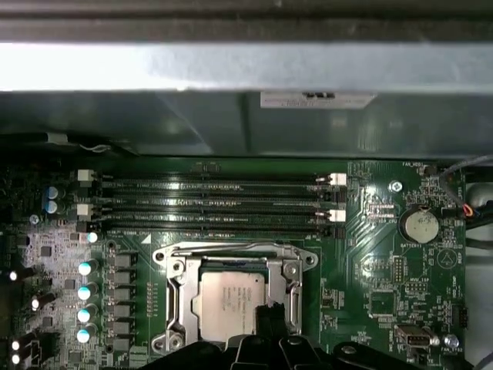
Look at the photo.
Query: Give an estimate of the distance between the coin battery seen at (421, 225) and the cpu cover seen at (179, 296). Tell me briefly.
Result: roughly 6.0in
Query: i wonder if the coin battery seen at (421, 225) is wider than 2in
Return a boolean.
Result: False
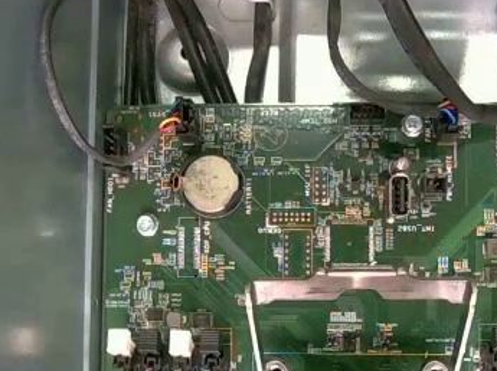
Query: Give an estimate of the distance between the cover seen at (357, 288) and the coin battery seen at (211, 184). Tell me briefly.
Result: roughly 2.4in
